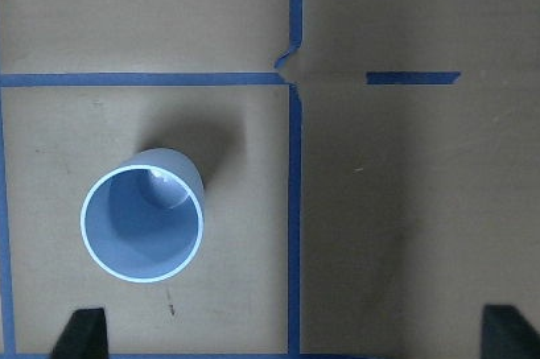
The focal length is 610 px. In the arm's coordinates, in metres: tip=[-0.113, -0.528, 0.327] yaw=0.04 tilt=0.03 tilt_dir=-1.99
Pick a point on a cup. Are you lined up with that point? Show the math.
Cup: at (143, 209)
Spot straight below the gripper: (272, 109)
Gap right in the picture ≈ -0.103 m
Gap up in the picture ≈ -0.078 m
Picture right, in the arm's axes = (cos(yaw), sin(yaw)) = (cos(0.04), sin(0.04)) = (0.999, 0.040)
Picture up, in the arm's axes = (-sin(yaw), cos(yaw)) = (-0.040, 0.999)
Move = gap right × picture right + gap up × picture up = -0.103 × (0.999, 0.040) + (-0.078) × (-0.040, 0.999) = (-0.100, -0.082) m
Goal = tip + move = (-0.113, -0.528) + (-0.100, -0.082) = (-0.213, -0.610) m
Length of the move = √((-0.100)² + (-0.082)²) = 0.129 m
Lined up (within 0.02 m)? 0.129 ≥ 0.02, so no
